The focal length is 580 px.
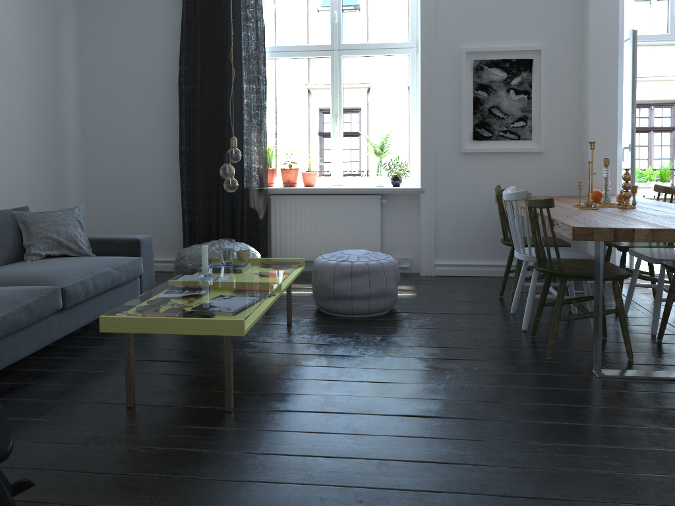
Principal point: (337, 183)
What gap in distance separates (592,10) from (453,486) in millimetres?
4034

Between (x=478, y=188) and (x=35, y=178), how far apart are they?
369cm

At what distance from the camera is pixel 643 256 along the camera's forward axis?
11.4ft

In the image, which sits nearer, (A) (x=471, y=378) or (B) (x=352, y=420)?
(B) (x=352, y=420)

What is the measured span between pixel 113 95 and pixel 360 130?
2320 millimetres

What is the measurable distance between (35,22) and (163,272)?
93.4 inches

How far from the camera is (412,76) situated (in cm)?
549

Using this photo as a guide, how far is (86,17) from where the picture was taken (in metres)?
5.34

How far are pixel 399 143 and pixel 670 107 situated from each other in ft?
32.3

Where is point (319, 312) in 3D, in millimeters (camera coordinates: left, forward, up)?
(121, 3888, -863)

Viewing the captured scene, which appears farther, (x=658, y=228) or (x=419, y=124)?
(x=419, y=124)

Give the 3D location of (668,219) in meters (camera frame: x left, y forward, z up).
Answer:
(-1.66, 2.91, -0.18)

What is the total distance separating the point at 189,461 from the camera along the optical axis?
1.98 m

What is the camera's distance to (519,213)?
348 cm

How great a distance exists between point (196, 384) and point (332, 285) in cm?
128

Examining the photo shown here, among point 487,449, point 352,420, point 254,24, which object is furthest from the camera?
point 254,24

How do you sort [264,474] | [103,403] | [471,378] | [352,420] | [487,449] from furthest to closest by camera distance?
[471,378] → [103,403] → [352,420] → [487,449] → [264,474]

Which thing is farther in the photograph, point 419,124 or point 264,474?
point 419,124

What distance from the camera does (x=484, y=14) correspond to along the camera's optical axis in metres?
4.94

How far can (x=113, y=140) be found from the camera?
5369 mm

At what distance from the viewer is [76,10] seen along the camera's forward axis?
5310 mm

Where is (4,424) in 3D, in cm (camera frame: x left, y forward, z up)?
(81, 140, -58)

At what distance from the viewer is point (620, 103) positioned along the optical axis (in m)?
4.82
